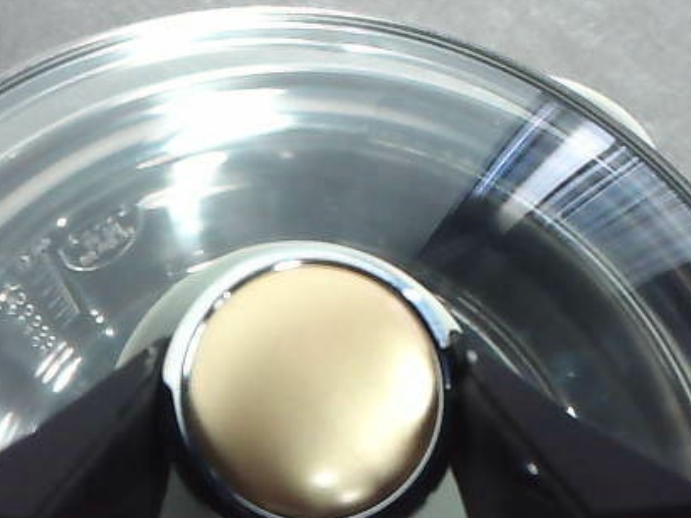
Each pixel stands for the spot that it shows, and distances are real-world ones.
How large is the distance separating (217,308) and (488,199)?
0.313 ft

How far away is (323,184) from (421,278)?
3.5 cm

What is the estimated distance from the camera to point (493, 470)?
10.3 cm

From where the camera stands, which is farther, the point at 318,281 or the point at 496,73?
the point at 496,73

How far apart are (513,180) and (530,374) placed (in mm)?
48

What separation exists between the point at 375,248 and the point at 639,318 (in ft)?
0.211

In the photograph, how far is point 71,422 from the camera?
0.320 feet

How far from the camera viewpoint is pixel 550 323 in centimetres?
19.2

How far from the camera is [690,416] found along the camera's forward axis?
0.585 feet

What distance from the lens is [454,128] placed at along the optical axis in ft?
0.623

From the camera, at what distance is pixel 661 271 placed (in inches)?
7.13

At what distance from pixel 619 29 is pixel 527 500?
15.64 inches

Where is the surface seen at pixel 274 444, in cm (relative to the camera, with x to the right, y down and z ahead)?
(-1.0, 2.6, 10.9)

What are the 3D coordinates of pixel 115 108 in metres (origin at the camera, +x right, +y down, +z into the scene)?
(-0.056, -0.036, 0.180)

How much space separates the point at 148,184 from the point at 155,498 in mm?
95

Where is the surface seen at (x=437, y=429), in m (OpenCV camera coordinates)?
(0.013, 0.025, 0.115)

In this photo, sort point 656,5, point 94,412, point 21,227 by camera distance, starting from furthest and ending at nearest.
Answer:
1. point 656,5
2. point 21,227
3. point 94,412

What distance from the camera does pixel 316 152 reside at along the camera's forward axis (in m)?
0.194

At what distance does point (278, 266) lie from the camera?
12.0 cm

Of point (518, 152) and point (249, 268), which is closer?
point (249, 268)

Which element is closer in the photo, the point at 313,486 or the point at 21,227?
the point at 313,486

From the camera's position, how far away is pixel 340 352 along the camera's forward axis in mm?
114

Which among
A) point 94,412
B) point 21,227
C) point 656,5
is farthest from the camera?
point 656,5
